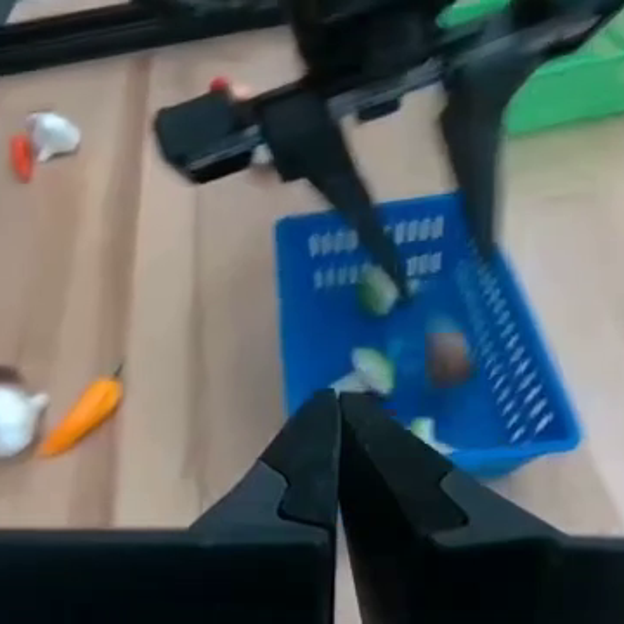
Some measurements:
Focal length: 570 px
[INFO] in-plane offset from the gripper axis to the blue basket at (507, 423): Right 9.5 centimeters, then down 8.9 centimeters.
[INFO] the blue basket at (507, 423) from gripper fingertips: 19.3 centimeters.
